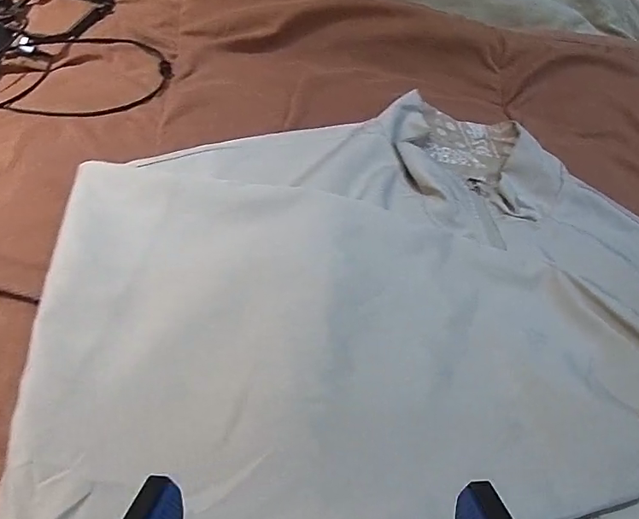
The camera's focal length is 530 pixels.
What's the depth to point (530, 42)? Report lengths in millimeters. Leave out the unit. 656
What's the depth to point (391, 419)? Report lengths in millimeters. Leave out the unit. 274
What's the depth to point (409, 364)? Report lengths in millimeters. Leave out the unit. 305
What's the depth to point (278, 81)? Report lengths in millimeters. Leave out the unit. 537
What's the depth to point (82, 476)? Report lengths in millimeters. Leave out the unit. 209
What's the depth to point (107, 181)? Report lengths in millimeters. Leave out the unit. 362
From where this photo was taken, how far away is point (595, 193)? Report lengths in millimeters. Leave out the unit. 505
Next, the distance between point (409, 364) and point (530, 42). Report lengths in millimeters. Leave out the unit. 565
